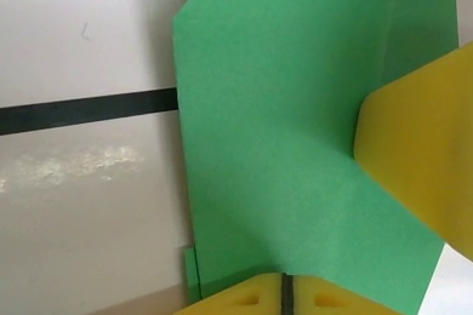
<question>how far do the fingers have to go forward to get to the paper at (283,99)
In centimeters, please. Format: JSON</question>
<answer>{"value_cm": 1.9}</answer>
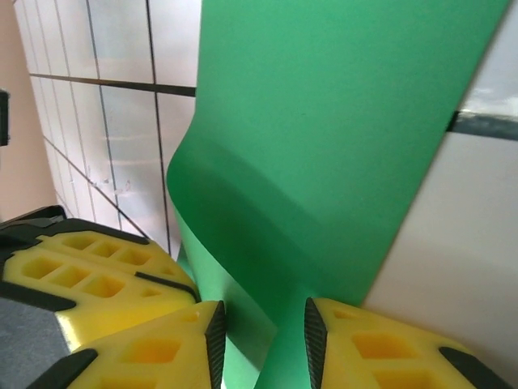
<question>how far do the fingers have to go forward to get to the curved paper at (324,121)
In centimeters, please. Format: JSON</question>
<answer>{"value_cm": 1.6}</answer>
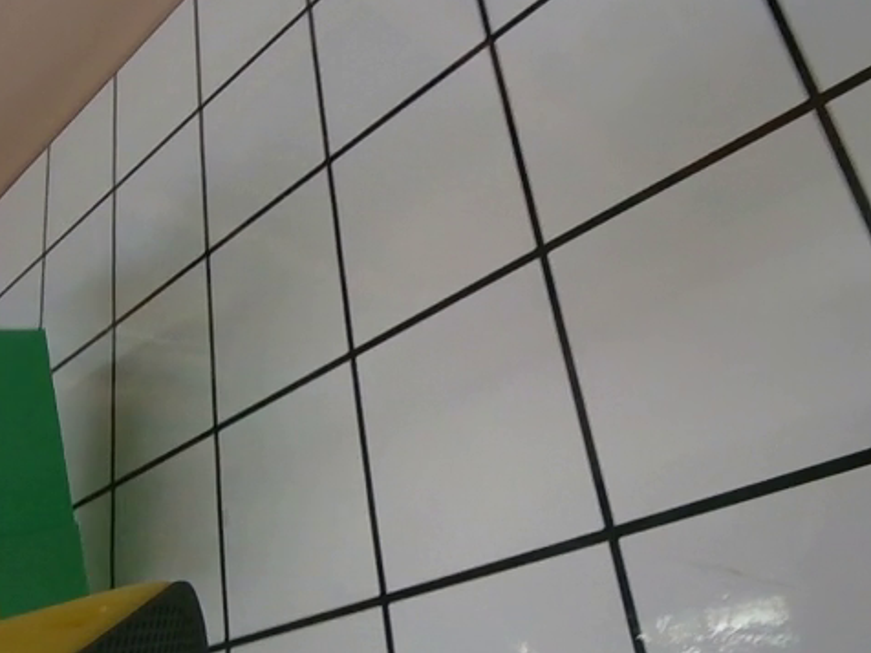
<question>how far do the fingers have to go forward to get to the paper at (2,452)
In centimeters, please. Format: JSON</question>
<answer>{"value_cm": 19.0}</answer>
